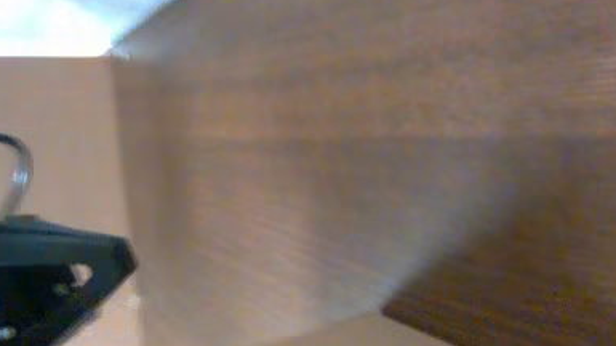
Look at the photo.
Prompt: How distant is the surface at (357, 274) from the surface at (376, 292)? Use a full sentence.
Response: The vector from the surface at (376, 292) to the surface at (357, 274) has a length of 2.0 centimeters.

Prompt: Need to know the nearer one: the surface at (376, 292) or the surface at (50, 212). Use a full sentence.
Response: The nearer to the camera, of the surface at (376, 292) and the surface at (50, 212), is the surface at (376, 292).

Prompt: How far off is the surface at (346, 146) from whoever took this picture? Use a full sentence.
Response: In this image, the depth of the surface at (346, 146) is roughly 33.6 centimeters.

